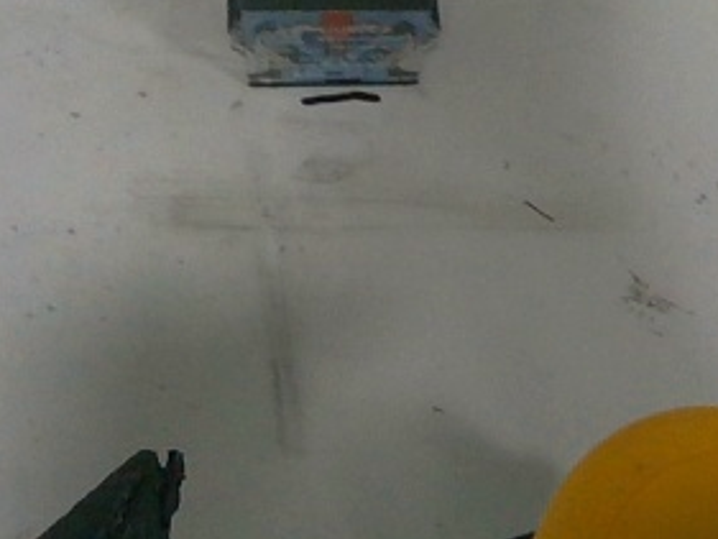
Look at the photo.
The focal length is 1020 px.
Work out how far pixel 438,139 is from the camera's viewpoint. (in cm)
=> 18.9 cm
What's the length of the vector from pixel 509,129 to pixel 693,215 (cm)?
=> 3.8 cm
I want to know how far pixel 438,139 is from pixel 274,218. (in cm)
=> 3.4 cm
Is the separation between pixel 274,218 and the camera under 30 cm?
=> yes
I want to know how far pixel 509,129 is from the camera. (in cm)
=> 19.0 cm
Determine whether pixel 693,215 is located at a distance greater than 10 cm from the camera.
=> yes
